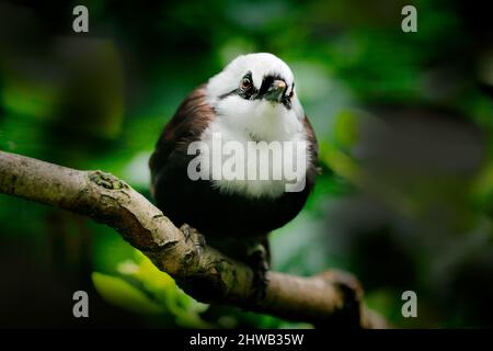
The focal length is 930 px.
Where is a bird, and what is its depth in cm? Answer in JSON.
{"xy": [239, 121], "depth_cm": 55.3}
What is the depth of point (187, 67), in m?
0.68
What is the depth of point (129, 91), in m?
0.64
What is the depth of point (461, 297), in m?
0.69
